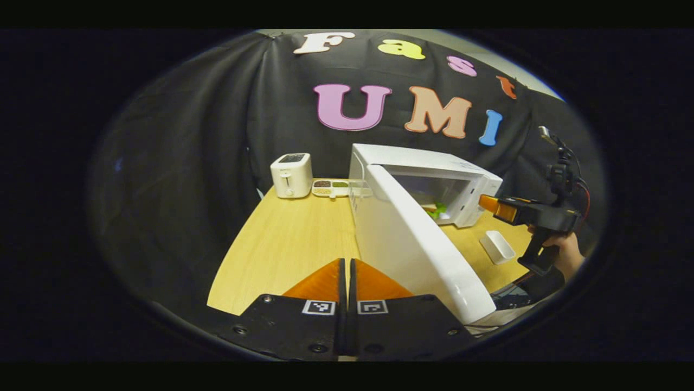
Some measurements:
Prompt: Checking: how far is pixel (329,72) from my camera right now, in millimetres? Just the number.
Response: 535

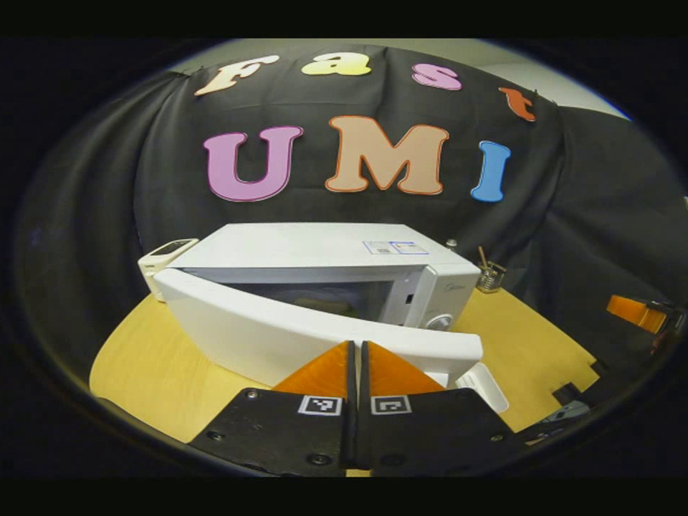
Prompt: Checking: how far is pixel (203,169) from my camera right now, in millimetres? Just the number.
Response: 554

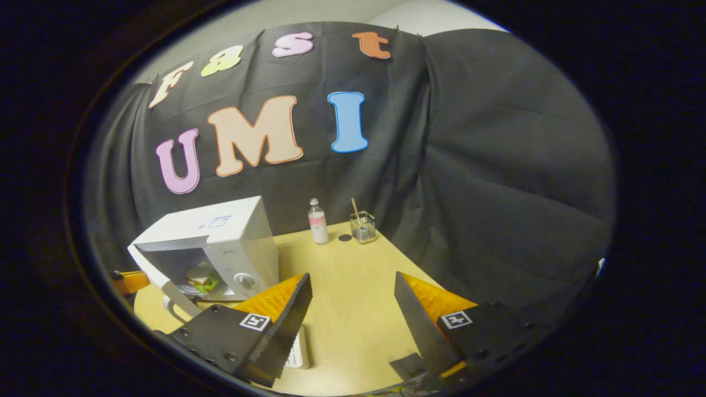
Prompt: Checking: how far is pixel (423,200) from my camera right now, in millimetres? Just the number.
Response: 901

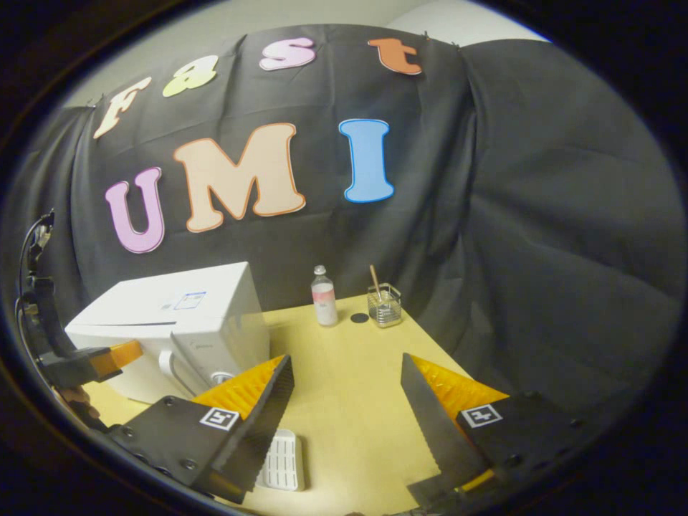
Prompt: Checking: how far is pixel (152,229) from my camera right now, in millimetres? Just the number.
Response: 552

